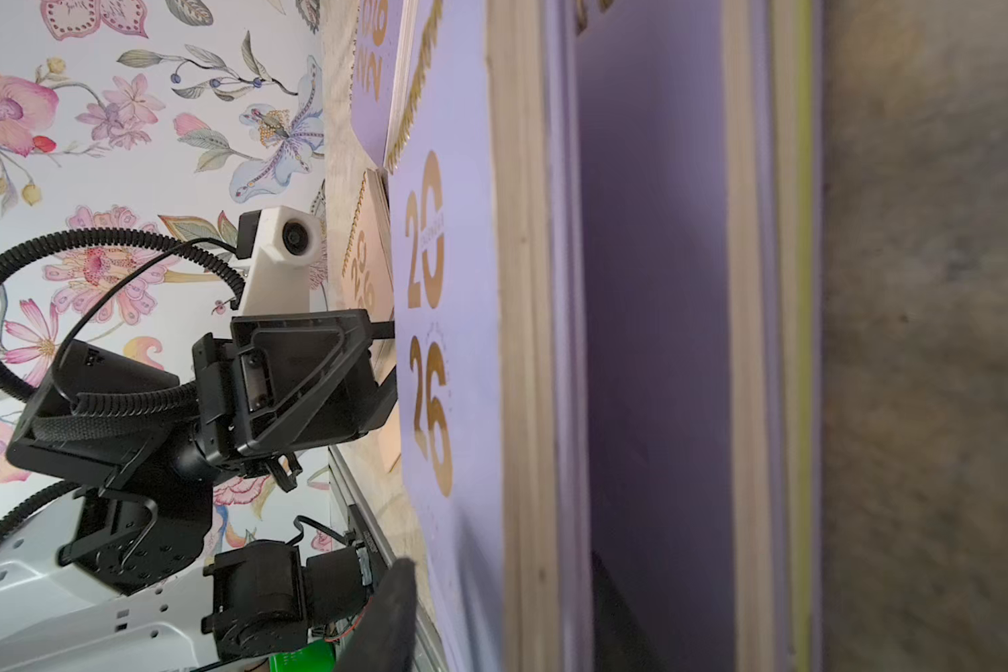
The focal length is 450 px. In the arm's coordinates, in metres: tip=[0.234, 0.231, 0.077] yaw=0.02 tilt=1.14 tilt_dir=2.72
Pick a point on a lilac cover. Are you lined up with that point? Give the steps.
Lilac cover: pixel (369, 113)
Where the gripper would land if lowered vertically: (700, 522)
Gap right in the picture ≈ -0.295 m
Gap up in the picture ≈ 0.201 m
Picture right, in the arm's axes = (cos(yaw), sin(yaw)) = (cos(0.02), sin(0.02)) = (1.000, 0.020)
Picture up, in the arm's axes = (-sin(yaw), cos(yaw)) = (-0.020, 1.000)
Move = gap right × picture right + gap up × picture up = -0.295 × (1.000, 0.020) + 0.201 × (-0.020, 1.000) = (-0.299, 0.195) m
New position = tip + move = (0.234, 0.231) + (-0.299, 0.195) = (-0.065, 0.426) m
Distance to move = √((-0.299)² + 0.195²) = 0.357 m
Lined up (within 0.02 m)? 0.357 ≥ 0.02, so no
